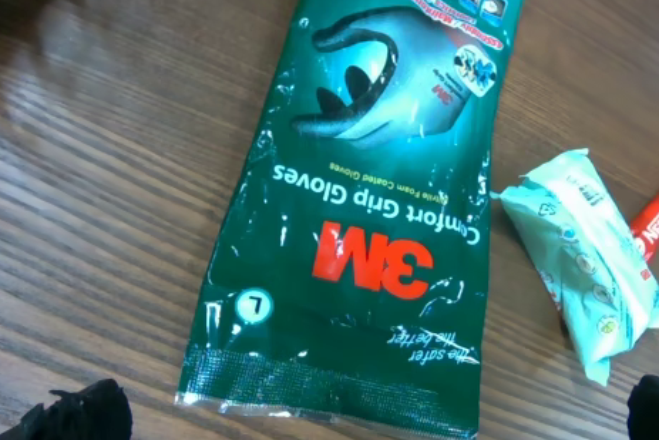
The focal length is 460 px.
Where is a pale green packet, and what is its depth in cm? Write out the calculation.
Position in the image: (561, 207)
Opposite edges: (541, 165), (631, 348)
Span in the image = sqrt((631 - 541)**2 + (348 - 165)**2) = 204 px
Physical span ~ 11.2 cm
Depth = focal length * physical span / span in the image = 460 * 11.2 / 204 = 25.3 cm
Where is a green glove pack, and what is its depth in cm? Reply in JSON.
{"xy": [336, 335], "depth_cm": 21.2}
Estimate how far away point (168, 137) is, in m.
0.218
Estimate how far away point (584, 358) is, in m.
0.252
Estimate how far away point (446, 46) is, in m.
0.271
